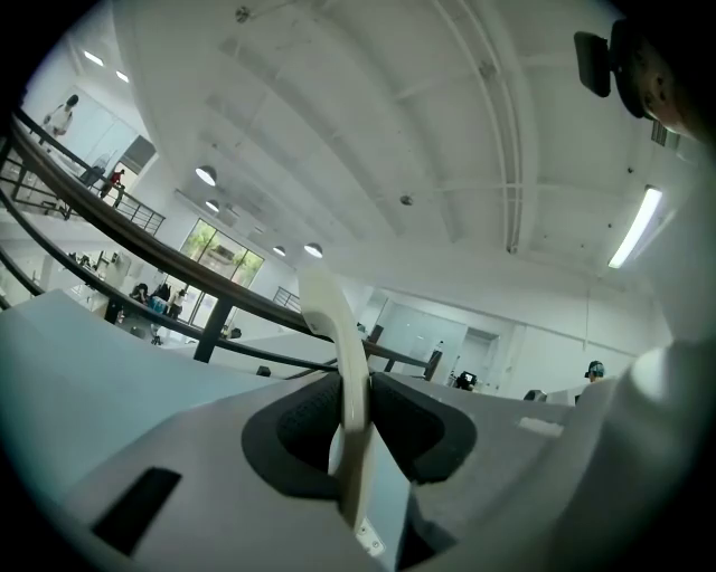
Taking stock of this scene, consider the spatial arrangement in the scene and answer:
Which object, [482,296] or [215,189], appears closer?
[482,296]

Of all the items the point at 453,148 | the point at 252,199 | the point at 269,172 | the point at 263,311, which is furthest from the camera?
the point at 252,199

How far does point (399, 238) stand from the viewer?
4270 millimetres

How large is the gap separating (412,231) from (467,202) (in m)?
1.644

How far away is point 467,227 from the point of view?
298.8cm

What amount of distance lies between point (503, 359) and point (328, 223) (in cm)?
593.2

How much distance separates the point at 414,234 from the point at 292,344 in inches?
145.03

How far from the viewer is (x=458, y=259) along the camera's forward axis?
124.38 inches

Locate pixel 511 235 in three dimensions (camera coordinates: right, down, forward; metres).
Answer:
(2.680, -0.888, 2.255)

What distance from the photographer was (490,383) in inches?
106.64

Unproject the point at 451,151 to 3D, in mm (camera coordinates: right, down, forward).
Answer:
(1362, -1952, 1863)

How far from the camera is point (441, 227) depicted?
3.387 m

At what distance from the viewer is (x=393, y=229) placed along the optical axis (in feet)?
13.406

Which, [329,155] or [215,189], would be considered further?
[215,189]

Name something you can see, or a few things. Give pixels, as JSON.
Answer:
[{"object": "handset", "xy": [332, 324]}]

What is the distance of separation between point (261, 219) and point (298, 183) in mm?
2586

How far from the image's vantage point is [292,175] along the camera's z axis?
366.3 cm

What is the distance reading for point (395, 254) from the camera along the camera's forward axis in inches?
164.00
